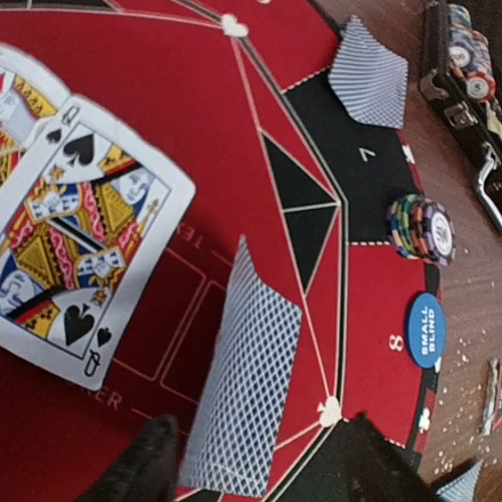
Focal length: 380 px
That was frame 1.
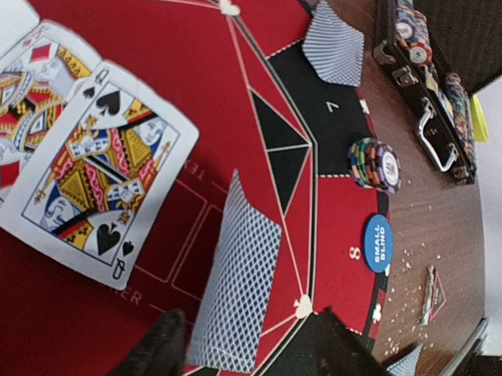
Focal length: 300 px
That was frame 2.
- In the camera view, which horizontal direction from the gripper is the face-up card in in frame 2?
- left
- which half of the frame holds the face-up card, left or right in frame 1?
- left
